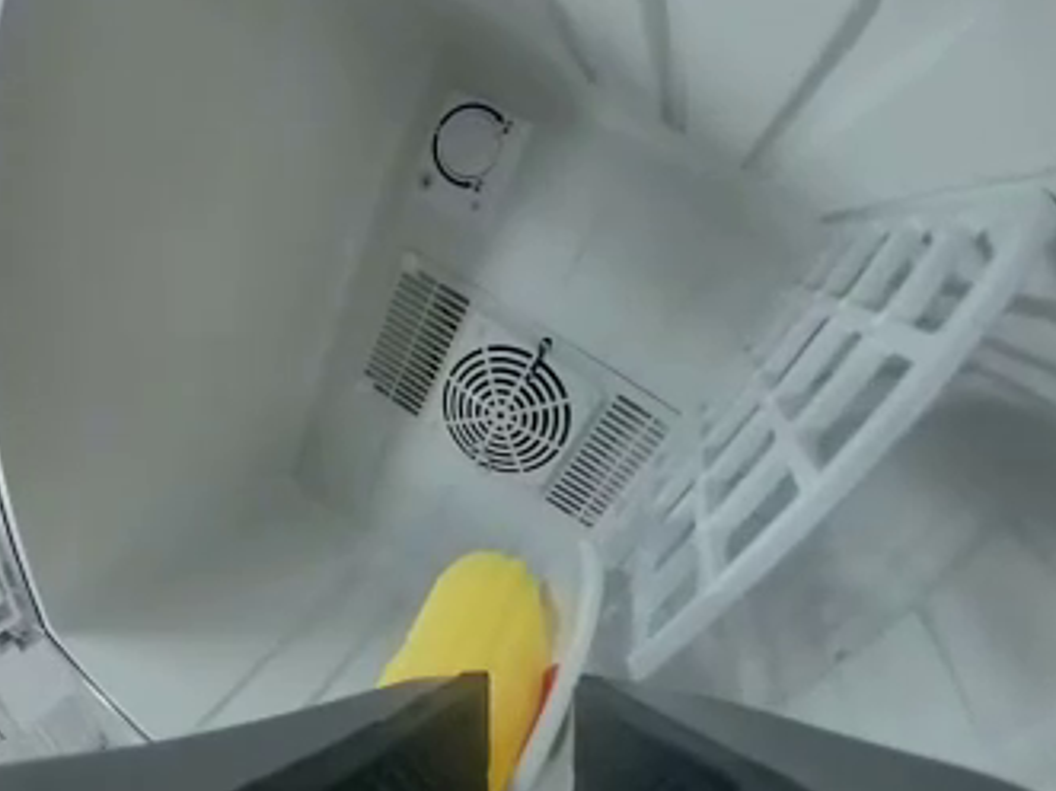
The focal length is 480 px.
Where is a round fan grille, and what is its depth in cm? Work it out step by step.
Location: (508, 409)
Opposite edges: (507, 346), (507, 473)
Span in pixels = 473 - 346 = 127 px
True span ≈ 8.0 cm
Distance = focal length × true span / span in pixels = 480 × 8.0 / 127 = 30.2 cm
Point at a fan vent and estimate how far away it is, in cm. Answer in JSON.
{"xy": [422, 323], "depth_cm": 28.3}
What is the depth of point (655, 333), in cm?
24.6
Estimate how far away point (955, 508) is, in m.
0.21
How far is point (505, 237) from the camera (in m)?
0.25
